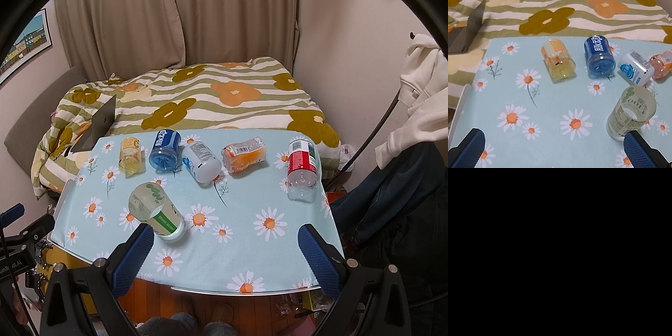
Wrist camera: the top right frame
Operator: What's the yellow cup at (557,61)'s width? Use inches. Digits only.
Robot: 2.3
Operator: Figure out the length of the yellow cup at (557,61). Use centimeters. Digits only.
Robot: 9.9
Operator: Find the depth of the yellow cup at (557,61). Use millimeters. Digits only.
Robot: 347
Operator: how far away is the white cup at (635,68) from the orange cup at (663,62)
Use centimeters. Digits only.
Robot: 8.5
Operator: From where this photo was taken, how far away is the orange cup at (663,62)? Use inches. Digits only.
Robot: 13.2
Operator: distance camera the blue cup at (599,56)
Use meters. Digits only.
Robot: 0.348
